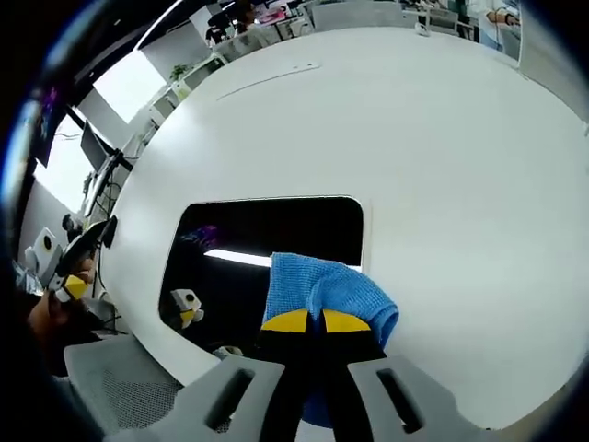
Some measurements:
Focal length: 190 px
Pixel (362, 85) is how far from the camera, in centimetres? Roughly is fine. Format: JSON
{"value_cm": 24}
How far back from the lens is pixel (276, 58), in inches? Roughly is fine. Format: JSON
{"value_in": 18}
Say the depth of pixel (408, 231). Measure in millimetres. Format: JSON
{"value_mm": 135}
